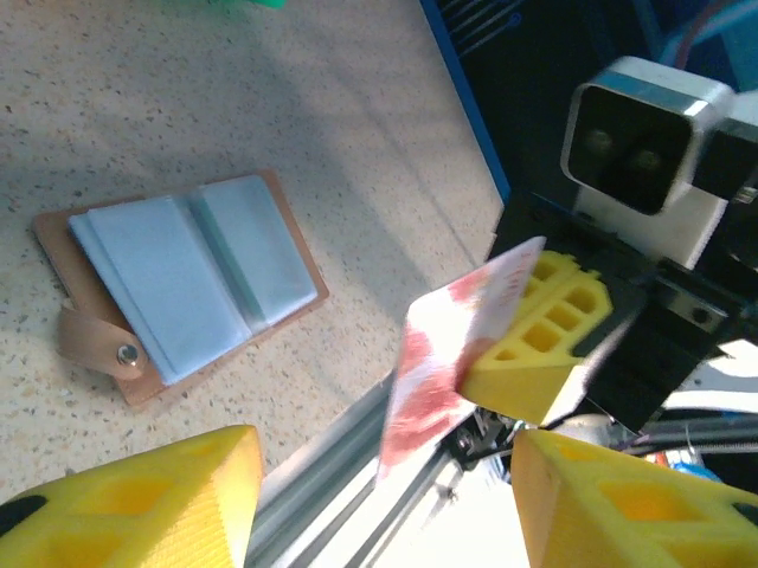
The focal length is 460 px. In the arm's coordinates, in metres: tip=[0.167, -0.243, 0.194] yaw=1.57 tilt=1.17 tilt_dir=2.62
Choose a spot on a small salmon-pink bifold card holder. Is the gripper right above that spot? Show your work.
Small salmon-pink bifold card holder: at (179, 278)
Where the gripper would land: (69, 479)
Offset right in the picture ≈ 0.022 m
Offset up in the picture ≈ 0.103 m
Picture right, in the arm's axes = (cos(yaw), sin(yaw)) = (cos(1.57), sin(1.57)) = (0.001, 1.000)
Picture up, in the arm's axes = (-sin(yaw), cos(yaw)) = (-1.000, 0.001)
Move = offset right × picture right + offset up × picture up = 0.022 × (0.001, 1.000) + 0.103 × (-1.000, 0.001) = (-0.103, 0.022) m
Goal = tip + move = (0.167, -0.243) + (-0.103, 0.022) = (0.064, -0.221) m
Distance to move = √((-0.103)² + 0.022²) = 0.105 m
Lined up (within 0.02 m)? 0.105 ≥ 0.02, so no
